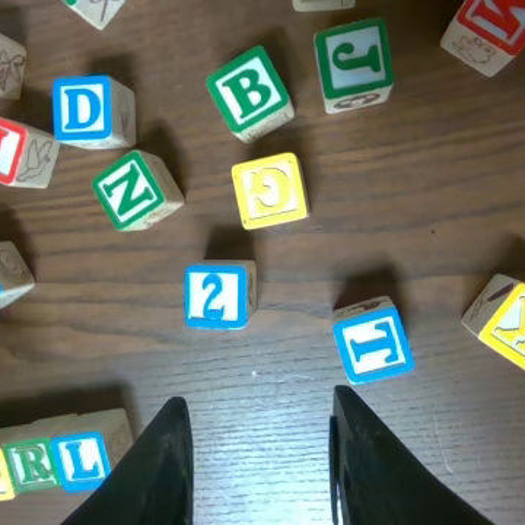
Measuring horizontal pixel position from the image's left edge, is the yellow cube located at (x=267, y=177) farther from that edge than the green-lettered cube located at (x=350, y=45)? Answer in JSON.
Answer: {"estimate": "no"}
Turn the picture upside down. Is the yellow cube located at (x=267, y=177) now to the left or right of the green-lettered cube located at (x=350, y=45)? Answer in JSON.
Answer: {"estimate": "right"}
Pushing a blind up over this picture from the bottom, which disappears first: the green-lettered cube located at (x=350, y=45) or the yellow cube located at (x=267, y=177)? Answer in JSON.
Answer: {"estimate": "the yellow cube"}
